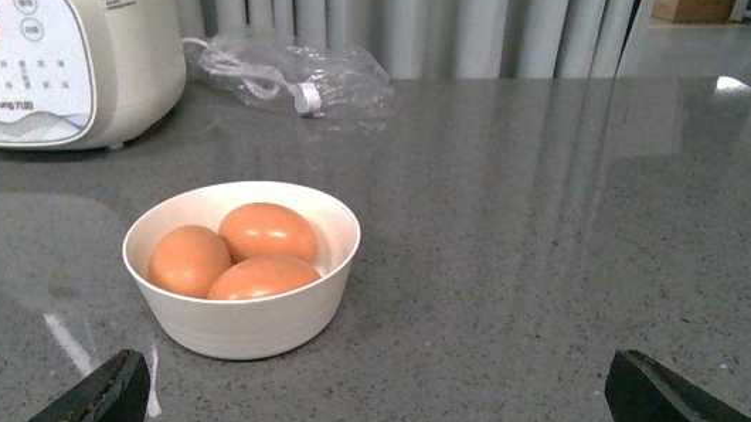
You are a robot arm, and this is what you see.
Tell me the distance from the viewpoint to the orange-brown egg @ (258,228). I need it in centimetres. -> around 30.2 cm
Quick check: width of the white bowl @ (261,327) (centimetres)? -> around 10.3 cm
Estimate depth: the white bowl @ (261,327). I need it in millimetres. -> around 248 mm
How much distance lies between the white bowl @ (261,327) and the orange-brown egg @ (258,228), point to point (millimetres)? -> around 70 mm
